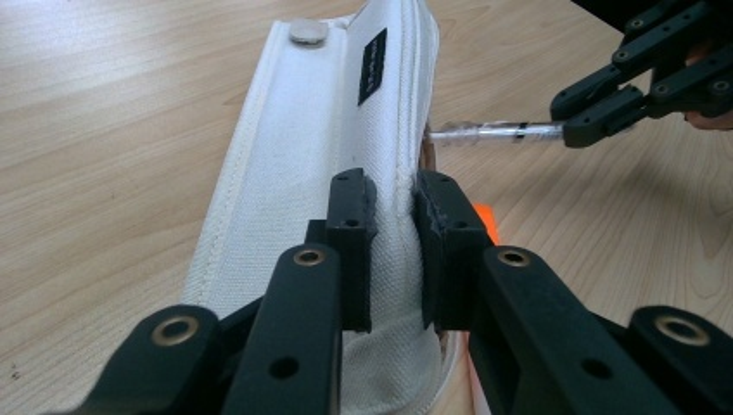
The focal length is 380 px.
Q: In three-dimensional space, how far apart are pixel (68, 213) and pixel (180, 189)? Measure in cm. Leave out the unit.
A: 4.8
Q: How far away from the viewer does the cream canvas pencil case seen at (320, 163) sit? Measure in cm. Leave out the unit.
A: 20.1
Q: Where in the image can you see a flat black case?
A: not in view
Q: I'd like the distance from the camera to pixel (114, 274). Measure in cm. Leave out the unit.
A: 16.1
